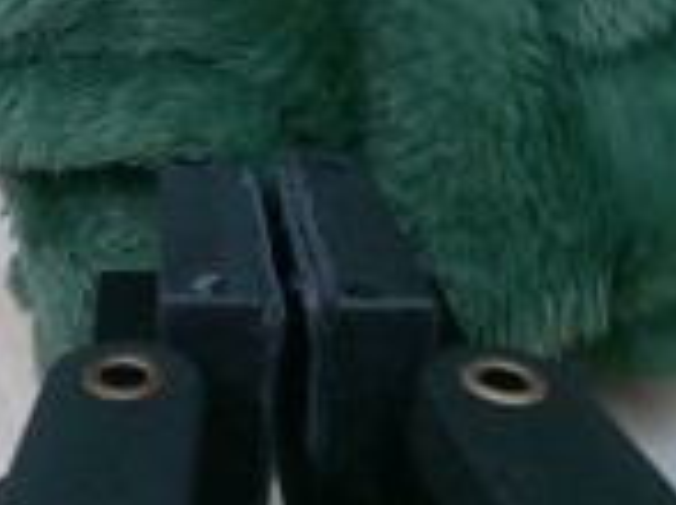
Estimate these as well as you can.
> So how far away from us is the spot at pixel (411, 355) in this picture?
7.6 centimetres
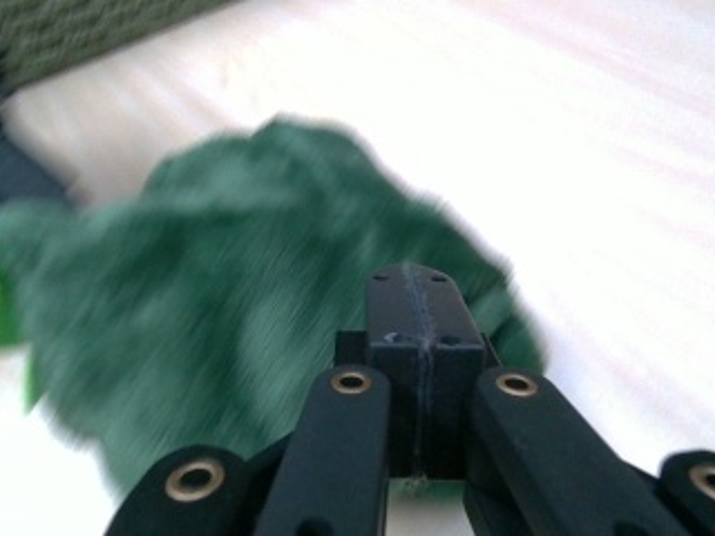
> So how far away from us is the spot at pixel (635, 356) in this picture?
17.5 centimetres
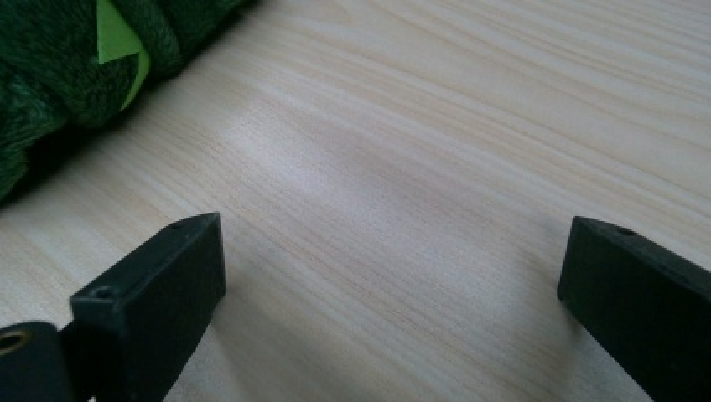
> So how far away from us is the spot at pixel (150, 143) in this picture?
12.2 centimetres
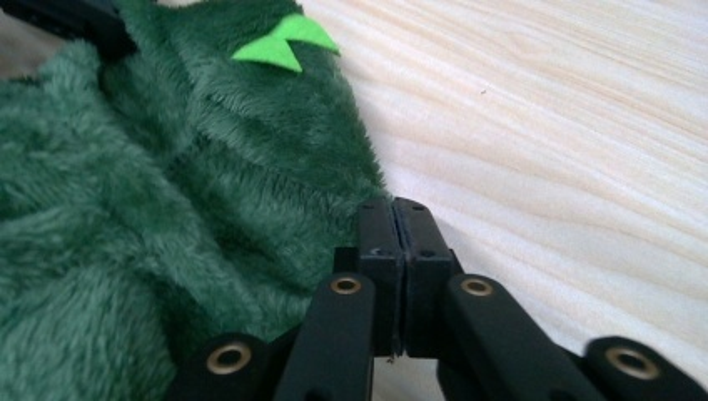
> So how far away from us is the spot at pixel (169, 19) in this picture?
10.8 centimetres
